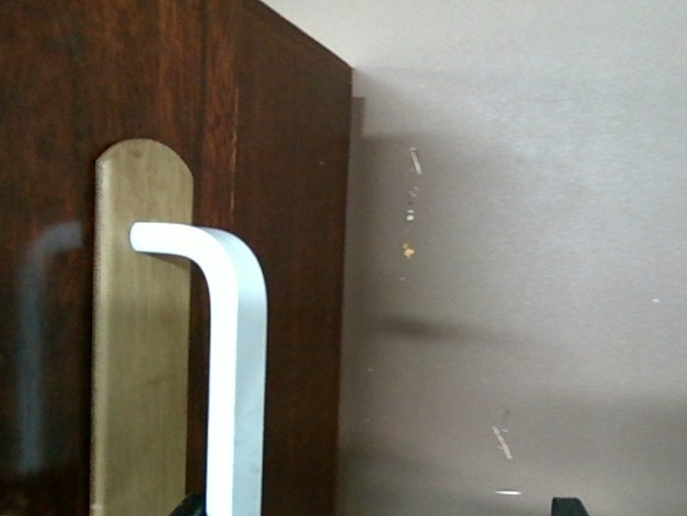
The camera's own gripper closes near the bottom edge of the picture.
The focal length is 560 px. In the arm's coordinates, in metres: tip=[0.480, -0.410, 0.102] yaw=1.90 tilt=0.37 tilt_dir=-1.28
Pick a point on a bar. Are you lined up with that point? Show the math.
Bar: at (238, 408)
Where the gripper would land: (486, 411)
Gap right in the picture ~ -0.021 m
Gap up in the picture ~ 0.039 m
Picture right, in the arm's axes = (cos(yaw), sin(yaw)) = (cos(1.90), sin(1.90)) = (-0.323, 0.946)
Picture up, in the arm's axes = (-sin(yaw), cos(yaw)) = (-0.946, -0.323)
Move = gap right * picture right + gap up * picture up = -0.021 * (-0.323, 0.946) + 0.039 * (-0.946, -0.323) = (-0.030, -0.032) m
Target = tip + move = (0.480, -0.410) + (-0.030, -0.032) = (0.450, -0.442) m
Length of the move = sqrt((-0.030)**2 + (-0.032)**2) = 0.044 m
Lined up (within 0.02 m)? 0.044 >= 0.02, so no
